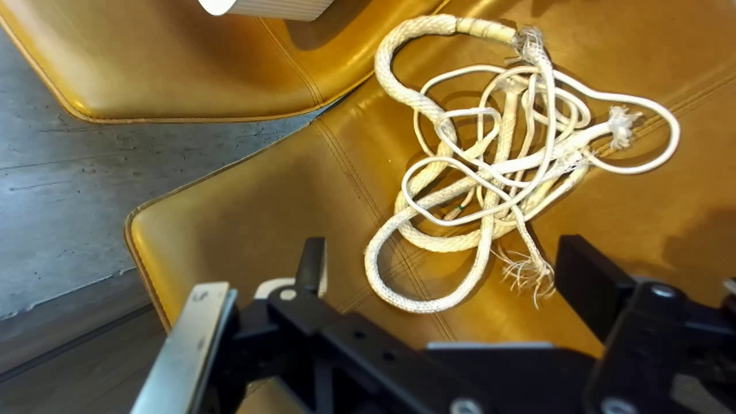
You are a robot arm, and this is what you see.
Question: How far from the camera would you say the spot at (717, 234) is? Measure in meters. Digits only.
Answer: 0.385

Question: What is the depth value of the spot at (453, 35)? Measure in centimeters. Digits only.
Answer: 45.4

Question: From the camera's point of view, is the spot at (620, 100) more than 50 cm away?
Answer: No.

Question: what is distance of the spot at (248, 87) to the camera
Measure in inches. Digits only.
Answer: 18.0

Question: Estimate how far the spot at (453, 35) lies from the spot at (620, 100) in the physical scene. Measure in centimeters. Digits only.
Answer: 17.8

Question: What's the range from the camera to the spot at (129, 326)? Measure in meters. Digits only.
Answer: 1.109

